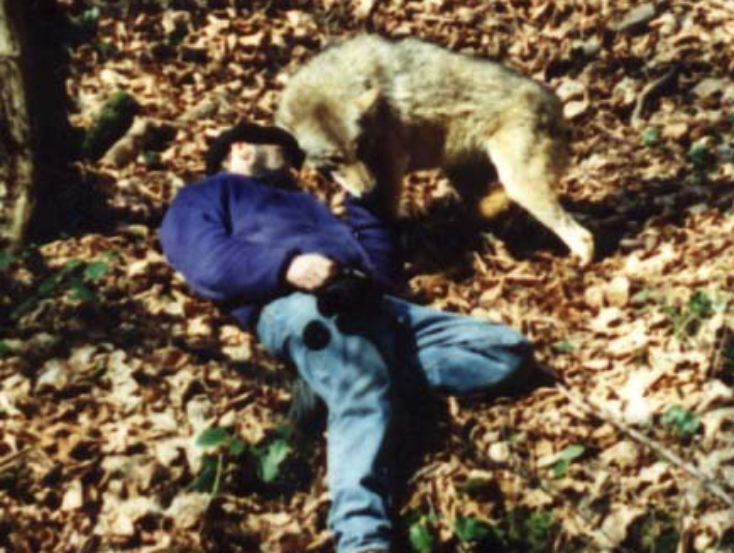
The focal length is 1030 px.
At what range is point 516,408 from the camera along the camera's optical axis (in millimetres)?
5588

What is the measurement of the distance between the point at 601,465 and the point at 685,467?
1.37 feet

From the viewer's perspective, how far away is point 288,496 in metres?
5.36

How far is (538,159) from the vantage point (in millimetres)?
6974

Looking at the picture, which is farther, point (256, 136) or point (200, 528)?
point (256, 136)

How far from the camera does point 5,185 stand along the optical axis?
6.57 metres

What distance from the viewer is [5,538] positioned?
5082 mm

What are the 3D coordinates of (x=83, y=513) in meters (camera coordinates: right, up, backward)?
(-1.39, -1.16, -5.25)

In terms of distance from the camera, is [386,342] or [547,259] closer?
[386,342]

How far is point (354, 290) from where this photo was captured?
17.0 ft

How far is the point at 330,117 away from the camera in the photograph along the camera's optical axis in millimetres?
6986

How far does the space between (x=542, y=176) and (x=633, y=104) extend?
1.52 m

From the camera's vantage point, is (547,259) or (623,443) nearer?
(623,443)

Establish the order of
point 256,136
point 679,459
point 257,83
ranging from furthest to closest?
point 257,83
point 256,136
point 679,459

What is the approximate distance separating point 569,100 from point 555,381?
3.15 metres

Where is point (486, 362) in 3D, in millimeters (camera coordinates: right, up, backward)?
(637, -458, -5510)

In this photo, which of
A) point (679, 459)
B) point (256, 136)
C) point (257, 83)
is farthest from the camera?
point (257, 83)

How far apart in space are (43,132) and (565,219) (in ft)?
11.3

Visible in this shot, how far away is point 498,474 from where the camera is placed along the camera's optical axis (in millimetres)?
5221

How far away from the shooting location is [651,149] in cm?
766

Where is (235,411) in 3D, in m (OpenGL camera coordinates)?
(-0.71, -0.73, -5.73)

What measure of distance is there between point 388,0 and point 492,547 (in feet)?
17.3

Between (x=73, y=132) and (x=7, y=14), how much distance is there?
3.81ft
